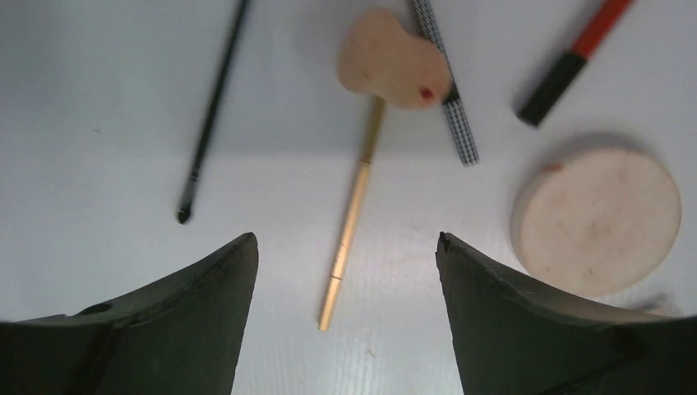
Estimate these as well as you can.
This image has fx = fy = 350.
Prompt: The red-and-black pencil @ [575, 58]: which way does the peach sponge @ [394, 60] have to move to get there, right or left? Format: JSON
Response: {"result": "right"}

Prompt: Across the image, toward the checked stick @ [444, 90], which way does the red-and-black pencil @ [575, 58] need to go? Left or right? Format: JSON
Response: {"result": "left"}

Prompt: with the gold stick @ [352, 214] as reference, is the checked stick @ [444, 90] up or down in the image
Format: JSON
Response: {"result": "up"}

Prompt: Tell me if the peach sponge @ [394, 60] is up or down from the gold stick @ [352, 214] in this photo. Format: JSON
Response: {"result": "up"}

Prompt: Which horizontal direction does the red-and-black pencil @ [575, 58] take toward the gold stick @ [352, 214] in this image, right or left? Format: JSON
Response: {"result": "left"}

Prompt: Say whether the gold stick @ [352, 214] appears up or down from the red-and-black pencil @ [575, 58] in the image. Format: JSON
Response: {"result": "down"}

